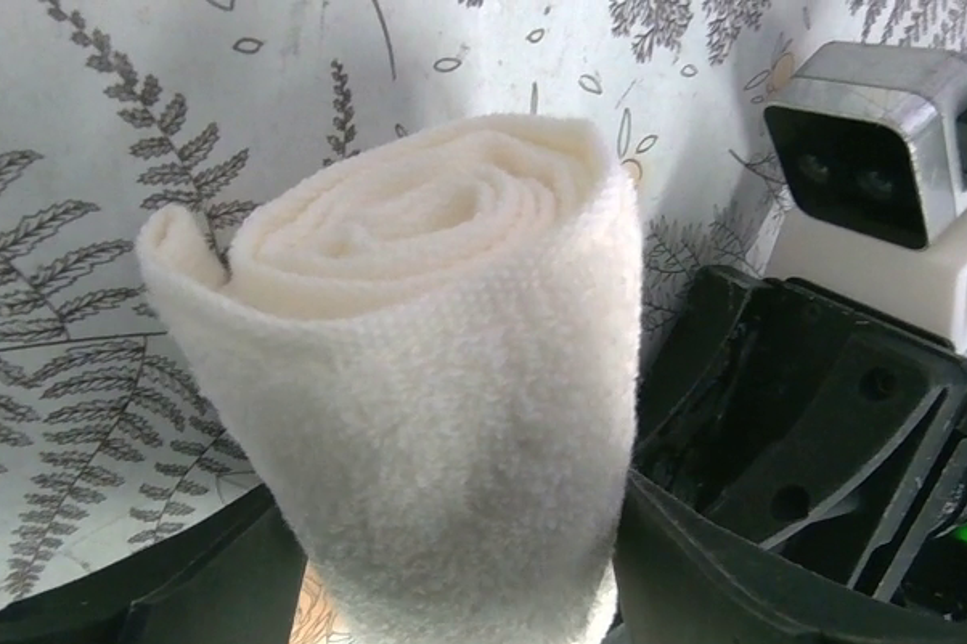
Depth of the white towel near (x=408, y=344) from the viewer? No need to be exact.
approx. 83 millimetres
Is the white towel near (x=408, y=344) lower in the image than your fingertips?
no
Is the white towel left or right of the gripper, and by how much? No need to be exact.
left: 5 millimetres
